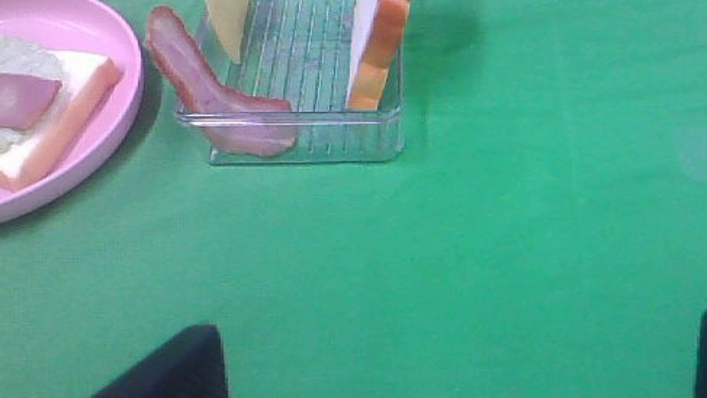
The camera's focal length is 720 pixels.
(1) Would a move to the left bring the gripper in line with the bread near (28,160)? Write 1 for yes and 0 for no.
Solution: 1
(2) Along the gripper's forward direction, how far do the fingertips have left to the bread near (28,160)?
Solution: 0.309 m
